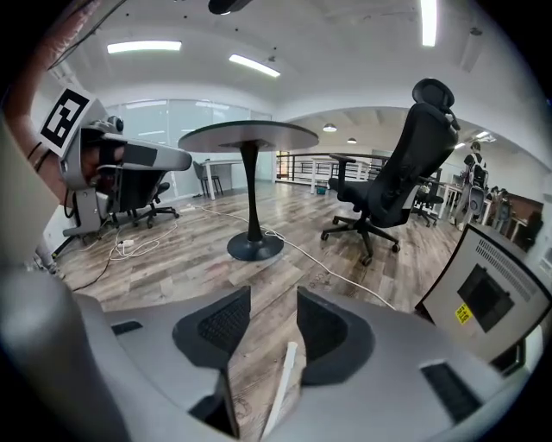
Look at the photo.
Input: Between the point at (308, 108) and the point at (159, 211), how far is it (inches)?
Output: 158.6
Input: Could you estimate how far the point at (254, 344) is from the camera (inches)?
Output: 14.3
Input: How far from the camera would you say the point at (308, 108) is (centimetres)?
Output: 273.0
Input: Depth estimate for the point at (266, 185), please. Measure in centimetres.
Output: 373.6
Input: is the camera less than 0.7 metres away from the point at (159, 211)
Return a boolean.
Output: False
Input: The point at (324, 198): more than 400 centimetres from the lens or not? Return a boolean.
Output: False
